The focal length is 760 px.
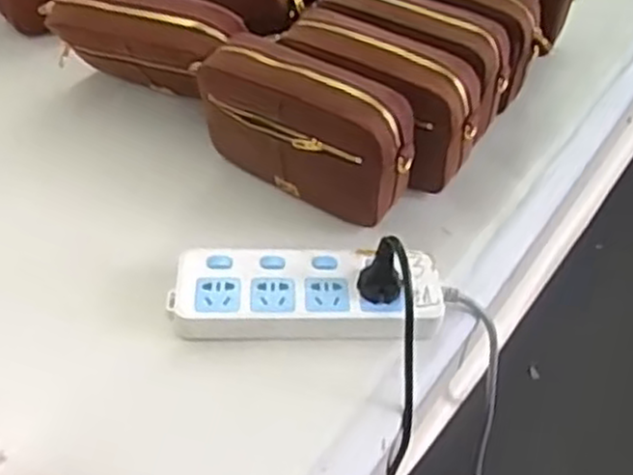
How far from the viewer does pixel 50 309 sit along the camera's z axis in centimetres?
59.8

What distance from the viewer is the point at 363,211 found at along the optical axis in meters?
0.640

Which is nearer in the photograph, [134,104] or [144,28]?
[144,28]

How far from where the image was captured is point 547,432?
1.324 metres

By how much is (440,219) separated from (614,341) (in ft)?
2.972

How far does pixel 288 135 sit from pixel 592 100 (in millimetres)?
368

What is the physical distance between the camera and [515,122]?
0.783 metres

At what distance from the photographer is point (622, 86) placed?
0.823m

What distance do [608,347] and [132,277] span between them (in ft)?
3.550

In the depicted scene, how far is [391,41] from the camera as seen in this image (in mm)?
644

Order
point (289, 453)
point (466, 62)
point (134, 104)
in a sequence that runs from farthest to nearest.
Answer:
point (134, 104)
point (466, 62)
point (289, 453)

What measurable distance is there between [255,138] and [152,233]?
0.429 ft

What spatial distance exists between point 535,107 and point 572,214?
12.3 cm

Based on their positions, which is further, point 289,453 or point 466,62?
point 466,62

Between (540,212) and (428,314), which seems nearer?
(428,314)

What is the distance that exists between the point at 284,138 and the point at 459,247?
177mm

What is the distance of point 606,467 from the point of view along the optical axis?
49.95 inches

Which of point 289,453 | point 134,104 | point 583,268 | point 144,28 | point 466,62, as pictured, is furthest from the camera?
point 583,268

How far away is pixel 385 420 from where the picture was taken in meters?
0.540

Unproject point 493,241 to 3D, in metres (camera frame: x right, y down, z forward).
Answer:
(0.156, 0.004, 0.662)

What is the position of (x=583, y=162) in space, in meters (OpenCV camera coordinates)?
(0.263, -0.074, 0.739)

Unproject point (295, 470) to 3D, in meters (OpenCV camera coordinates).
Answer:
(-0.015, 0.165, 0.538)

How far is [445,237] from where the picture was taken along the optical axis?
661 mm
